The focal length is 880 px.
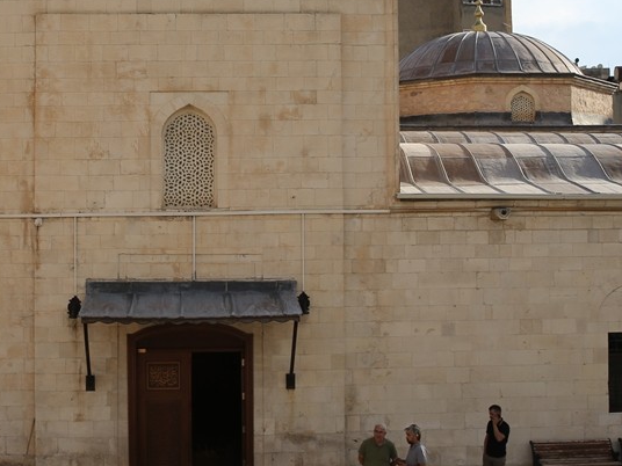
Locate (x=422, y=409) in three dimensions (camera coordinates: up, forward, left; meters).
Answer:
(-2.41, 12.55, -1.51)

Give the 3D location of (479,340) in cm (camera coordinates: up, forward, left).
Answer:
(-147, 1271, -231)

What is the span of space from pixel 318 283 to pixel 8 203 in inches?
173

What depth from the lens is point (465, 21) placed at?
35802 mm

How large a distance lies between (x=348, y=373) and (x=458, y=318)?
1.73 meters

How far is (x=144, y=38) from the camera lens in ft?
39.3

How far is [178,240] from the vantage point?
1202cm

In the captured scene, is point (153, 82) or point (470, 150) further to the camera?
point (470, 150)

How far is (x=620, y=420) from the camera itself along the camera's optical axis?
13130 millimetres

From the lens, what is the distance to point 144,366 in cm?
1220

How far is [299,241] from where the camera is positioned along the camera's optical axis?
12.3 meters

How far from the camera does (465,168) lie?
45.7 ft

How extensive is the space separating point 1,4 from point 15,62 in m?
0.85

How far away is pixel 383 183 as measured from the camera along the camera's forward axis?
40.9ft

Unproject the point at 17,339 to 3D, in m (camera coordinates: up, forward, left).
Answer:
(-1.45, 11.81, 3.98)

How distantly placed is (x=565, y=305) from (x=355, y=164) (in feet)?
11.7

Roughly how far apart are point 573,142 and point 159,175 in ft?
24.1

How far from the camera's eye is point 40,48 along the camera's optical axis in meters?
11.8

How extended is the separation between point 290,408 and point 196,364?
1.43 m
